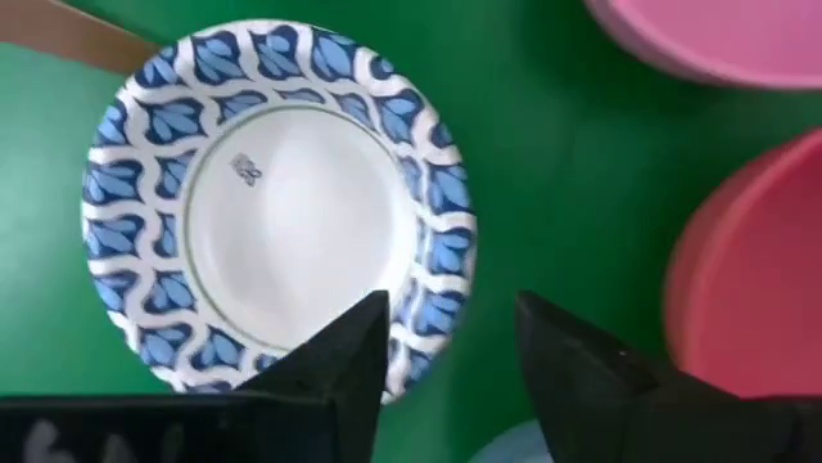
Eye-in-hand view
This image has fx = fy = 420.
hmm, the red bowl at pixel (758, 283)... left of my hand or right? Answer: right
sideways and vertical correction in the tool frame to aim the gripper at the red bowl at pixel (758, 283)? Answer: 14.4 centimeters to the right, 2.8 centimeters down.
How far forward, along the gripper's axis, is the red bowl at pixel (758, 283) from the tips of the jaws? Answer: Approx. 7.0 centimeters.
